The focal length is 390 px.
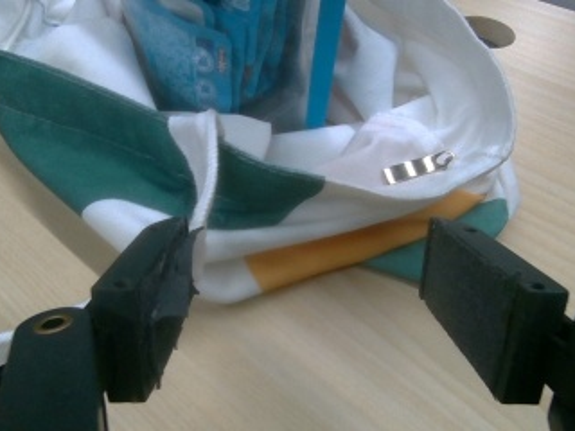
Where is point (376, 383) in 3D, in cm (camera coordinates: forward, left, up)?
(16.6, -3.7, -7.1)

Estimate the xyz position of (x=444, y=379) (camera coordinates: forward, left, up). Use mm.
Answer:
(168, -67, -70)

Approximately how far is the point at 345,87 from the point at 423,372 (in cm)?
15.0

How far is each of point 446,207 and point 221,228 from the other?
0.107m

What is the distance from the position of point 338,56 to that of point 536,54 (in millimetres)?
179

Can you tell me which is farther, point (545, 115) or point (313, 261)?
point (545, 115)

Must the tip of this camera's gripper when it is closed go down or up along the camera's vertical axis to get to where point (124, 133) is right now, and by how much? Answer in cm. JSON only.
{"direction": "up", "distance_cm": 4.5}

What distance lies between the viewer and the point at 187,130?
0.150 m

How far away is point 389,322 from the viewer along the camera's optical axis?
180 millimetres

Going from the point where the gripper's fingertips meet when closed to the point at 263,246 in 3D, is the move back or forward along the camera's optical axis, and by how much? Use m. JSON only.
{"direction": "forward", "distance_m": 0.055}

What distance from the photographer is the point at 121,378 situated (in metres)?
0.068

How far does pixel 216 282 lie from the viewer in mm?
173

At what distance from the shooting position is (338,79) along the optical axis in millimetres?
220

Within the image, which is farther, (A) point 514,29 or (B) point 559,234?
(A) point 514,29

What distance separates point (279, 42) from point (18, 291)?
17.6 centimetres

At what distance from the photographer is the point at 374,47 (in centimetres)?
21.7

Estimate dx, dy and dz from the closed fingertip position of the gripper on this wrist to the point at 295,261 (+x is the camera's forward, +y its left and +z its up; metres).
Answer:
(0.068, 0.000, -0.013)

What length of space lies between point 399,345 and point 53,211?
0.628 ft

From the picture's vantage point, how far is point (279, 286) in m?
0.182

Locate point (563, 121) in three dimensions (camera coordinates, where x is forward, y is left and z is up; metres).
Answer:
(0.257, -0.176, 0.060)

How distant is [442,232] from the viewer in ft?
0.304

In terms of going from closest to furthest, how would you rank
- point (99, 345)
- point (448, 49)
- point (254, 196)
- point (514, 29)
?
point (99, 345), point (254, 196), point (448, 49), point (514, 29)

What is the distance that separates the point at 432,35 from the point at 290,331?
0.169 meters

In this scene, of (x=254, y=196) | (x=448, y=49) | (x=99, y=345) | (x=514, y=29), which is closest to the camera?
(x=99, y=345)

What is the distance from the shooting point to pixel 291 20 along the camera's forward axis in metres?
0.188

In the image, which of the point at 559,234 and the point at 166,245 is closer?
the point at 166,245

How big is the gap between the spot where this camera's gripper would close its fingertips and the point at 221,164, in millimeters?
53
